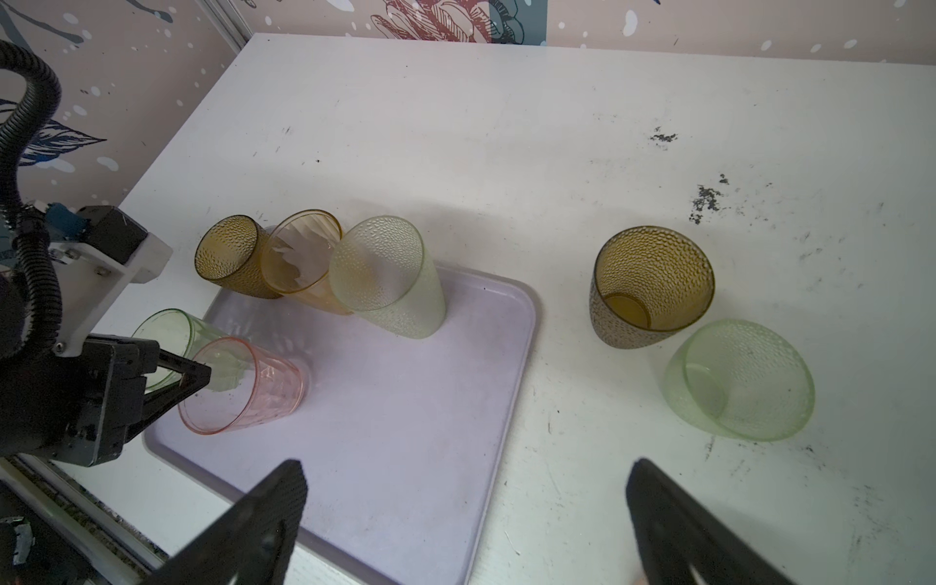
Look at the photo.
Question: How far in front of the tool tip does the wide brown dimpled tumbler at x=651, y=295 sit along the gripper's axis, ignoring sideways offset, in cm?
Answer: ~20 cm

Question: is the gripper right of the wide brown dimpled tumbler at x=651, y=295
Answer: no

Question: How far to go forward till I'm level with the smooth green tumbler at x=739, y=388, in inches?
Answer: ~5 in

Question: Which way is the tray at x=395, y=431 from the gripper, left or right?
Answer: left

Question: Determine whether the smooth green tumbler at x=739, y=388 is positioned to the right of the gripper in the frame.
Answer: yes

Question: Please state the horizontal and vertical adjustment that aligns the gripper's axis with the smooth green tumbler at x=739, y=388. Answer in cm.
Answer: right by 22 cm, down by 10 cm

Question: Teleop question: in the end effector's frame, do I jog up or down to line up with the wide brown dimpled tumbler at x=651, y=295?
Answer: down

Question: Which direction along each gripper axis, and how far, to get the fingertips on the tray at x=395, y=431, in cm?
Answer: left by 7 cm, down by 17 cm, forward by 16 cm

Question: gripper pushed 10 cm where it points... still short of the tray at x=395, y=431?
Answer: yes

